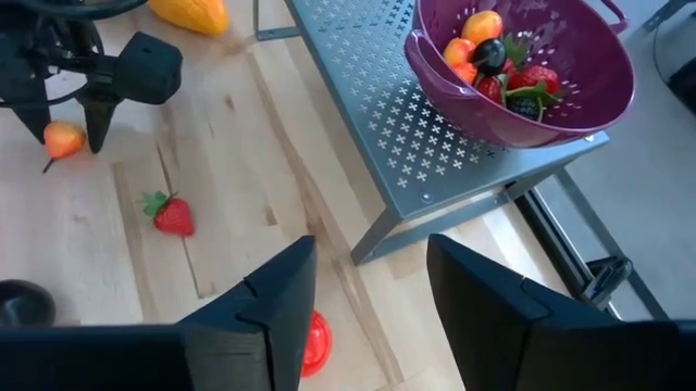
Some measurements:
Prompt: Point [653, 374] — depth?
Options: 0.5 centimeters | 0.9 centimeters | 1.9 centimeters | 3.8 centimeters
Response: 3.8 centimeters

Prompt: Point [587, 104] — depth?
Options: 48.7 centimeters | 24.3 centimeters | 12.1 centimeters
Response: 24.3 centimeters

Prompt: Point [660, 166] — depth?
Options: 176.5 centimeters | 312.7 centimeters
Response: 176.5 centimeters

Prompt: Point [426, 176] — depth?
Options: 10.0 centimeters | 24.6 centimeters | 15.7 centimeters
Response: 24.6 centimeters

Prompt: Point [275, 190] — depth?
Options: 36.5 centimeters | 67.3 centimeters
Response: 36.5 centimeters

